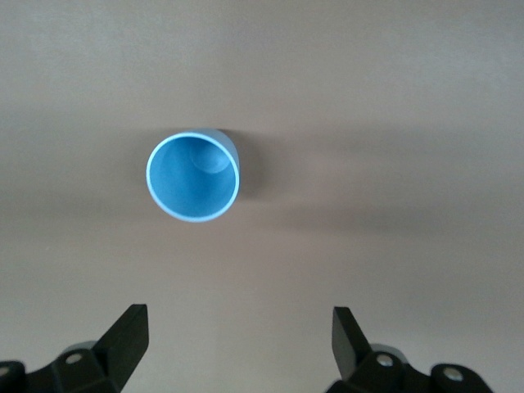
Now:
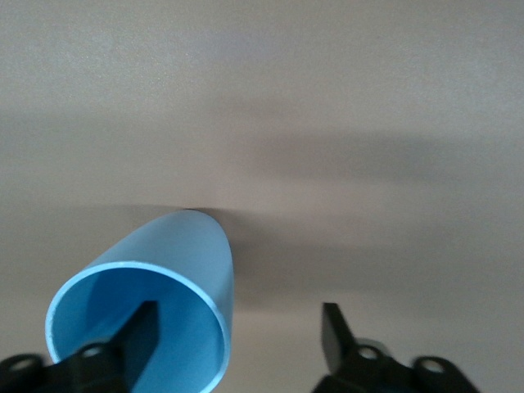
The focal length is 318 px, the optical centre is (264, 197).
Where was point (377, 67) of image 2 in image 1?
[325, 36]
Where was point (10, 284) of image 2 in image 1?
[94, 183]
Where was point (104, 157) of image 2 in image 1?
[156, 96]
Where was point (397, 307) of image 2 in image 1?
[344, 196]
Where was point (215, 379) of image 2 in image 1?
[230, 201]
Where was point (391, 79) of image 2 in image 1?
[334, 43]
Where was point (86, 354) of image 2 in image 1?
on the gripper
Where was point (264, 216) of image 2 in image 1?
[256, 134]
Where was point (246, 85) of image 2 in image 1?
[244, 48]
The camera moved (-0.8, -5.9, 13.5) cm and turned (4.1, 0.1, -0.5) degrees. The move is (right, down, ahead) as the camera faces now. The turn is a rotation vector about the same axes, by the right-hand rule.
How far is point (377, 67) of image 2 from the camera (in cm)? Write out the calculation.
Match in image 1: (325, 36)
Lens distortion: small
With the camera's turn undone = (325, 36) rotated by (-4.1, -0.1, 0.5) degrees = (324, 64)
Shift in x = 324 - 377 = -53 px
Pixels from centre = 324 - 264 = 60 px
Depth = (focal length · move right - pixels from centre · move ahead) / shift = (318 · (-0.8) - 60 · 13.5) / (-53) = (-254.4 - 810) / (-53) = -1064.4 / (-53) = 20.1 cm
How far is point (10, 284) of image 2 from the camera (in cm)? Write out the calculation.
Match in image 1: (94, 183)
Lens distortion: small
With the camera's turn undone = (94, 183) rotated by (-4.1, -0.1, 0.5) degrees = (93, 204)
Shift in x = 93 - 10 = 83 px
Pixels from centre = 93 - 264 = -171 px
Depth = (focal length · move right - pixels from centre · move ahead) / shift = (318 · (-0.8) - (-171) · 13.5) / 83 = (-254.4 - (-2308.5)) / 83 = 2054.1 / 83 = 24.7 cm
